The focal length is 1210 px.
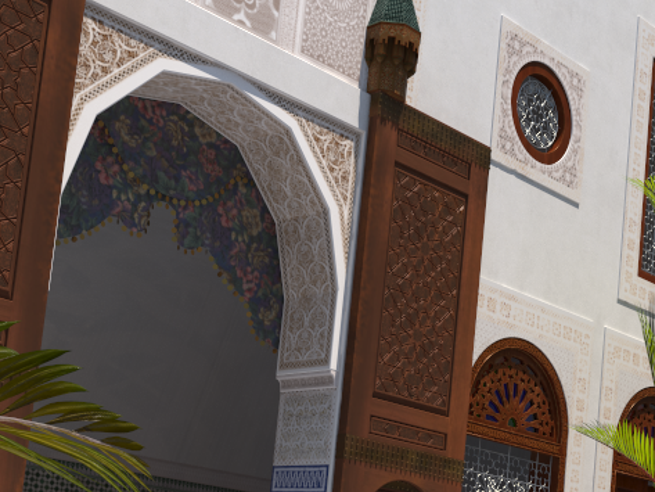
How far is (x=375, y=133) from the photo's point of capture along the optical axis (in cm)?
404

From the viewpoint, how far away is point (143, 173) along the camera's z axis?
12.5 feet

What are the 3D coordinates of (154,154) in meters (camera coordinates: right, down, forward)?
(-0.53, -0.27, 3.84)

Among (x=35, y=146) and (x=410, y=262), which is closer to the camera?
(x=35, y=146)

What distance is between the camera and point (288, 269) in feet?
13.4

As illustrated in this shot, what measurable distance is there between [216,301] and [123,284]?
58cm

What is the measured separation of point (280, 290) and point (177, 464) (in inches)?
92.4

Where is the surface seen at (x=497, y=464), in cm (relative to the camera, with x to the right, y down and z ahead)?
(113, 144, 793)

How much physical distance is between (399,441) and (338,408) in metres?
0.25

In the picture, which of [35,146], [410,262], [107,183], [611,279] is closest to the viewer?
[35,146]

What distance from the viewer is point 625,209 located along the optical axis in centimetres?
512

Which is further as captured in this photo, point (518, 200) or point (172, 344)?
point (172, 344)

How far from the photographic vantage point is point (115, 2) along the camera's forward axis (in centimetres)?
348

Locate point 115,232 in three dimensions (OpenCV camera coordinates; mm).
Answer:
(-1048, -59, 6149)

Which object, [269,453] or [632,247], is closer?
[632,247]

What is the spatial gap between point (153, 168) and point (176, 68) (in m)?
0.36

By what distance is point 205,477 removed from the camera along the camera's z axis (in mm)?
6287

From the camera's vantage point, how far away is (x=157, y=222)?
6331mm

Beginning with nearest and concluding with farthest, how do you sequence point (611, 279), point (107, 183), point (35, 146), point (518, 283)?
1. point (35, 146)
2. point (107, 183)
3. point (518, 283)
4. point (611, 279)

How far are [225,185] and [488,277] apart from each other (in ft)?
3.48

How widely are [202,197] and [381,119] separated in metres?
0.64

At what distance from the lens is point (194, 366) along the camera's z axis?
635 cm

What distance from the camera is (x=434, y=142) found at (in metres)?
4.24
